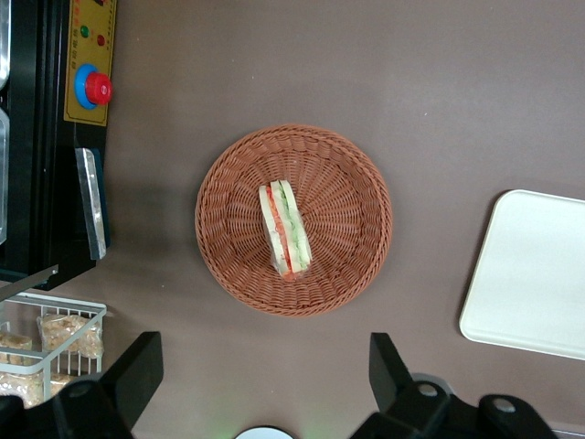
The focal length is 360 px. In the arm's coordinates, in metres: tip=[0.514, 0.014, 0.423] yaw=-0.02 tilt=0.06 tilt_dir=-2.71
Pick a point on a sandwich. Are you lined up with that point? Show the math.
Sandwich: pixel (284, 228)
Where the gripper would land: (299, 213)
Offset right in the picture ≈ -0.019 m
Offset up in the picture ≈ -0.017 m
Picture right, in the arm's axes = (cos(yaw), sin(yaw)) = (cos(-0.02), sin(-0.02)) = (1.000, -0.020)
Picture up, in the arm's axes = (-sin(yaw), cos(yaw)) = (0.020, 1.000)
Move = offset right * picture right + offset up * picture up = -0.019 * (1.000, -0.020) + (-0.017) * (0.020, 1.000) = (-0.019, -0.017) m
Goal = tip + move = (0.514, 0.014) + (-0.019, -0.017) = (0.495, -0.003) m
Distance to move = sqrt((-0.019)^2 + (-0.017)^2) = 0.025 m
Lined up (within 0.02 m)? 0.025 >= 0.02, so no
